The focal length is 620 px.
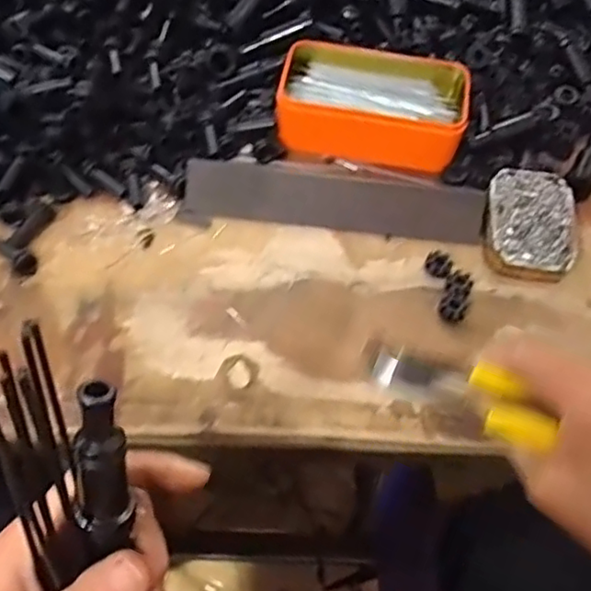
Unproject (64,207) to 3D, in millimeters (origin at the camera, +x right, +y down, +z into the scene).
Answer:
(-170, -65, 459)

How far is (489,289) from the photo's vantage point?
17.52 inches

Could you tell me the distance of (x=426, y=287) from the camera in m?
0.439

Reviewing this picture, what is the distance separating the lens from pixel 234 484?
3.372 ft

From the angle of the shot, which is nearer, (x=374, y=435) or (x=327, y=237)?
(x=374, y=435)

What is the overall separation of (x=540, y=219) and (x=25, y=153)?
1.220 feet

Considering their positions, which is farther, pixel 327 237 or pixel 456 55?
pixel 456 55

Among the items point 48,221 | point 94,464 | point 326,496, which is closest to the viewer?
point 94,464

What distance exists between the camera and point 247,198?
0.465 meters

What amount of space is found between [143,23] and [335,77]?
162 millimetres

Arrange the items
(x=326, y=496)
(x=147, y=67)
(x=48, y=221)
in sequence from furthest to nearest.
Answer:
(x=326, y=496)
(x=147, y=67)
(x=48, y=221)

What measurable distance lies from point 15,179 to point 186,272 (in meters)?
0.140

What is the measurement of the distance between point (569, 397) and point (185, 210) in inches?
11.44

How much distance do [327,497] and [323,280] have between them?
68.1 cm

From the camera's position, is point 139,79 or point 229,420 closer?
point 229,420

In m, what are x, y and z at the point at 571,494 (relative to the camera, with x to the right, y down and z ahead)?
(0.126, 0.091, 0.285)

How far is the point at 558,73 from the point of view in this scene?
1.703 ft

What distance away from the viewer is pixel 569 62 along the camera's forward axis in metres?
0.521

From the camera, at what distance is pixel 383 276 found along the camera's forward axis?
1.459ft

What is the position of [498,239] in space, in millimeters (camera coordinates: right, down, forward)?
(143, -39, 438)

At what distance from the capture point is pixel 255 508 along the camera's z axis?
1.023m

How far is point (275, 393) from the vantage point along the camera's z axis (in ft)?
1.297

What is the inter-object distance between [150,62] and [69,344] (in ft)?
0.782
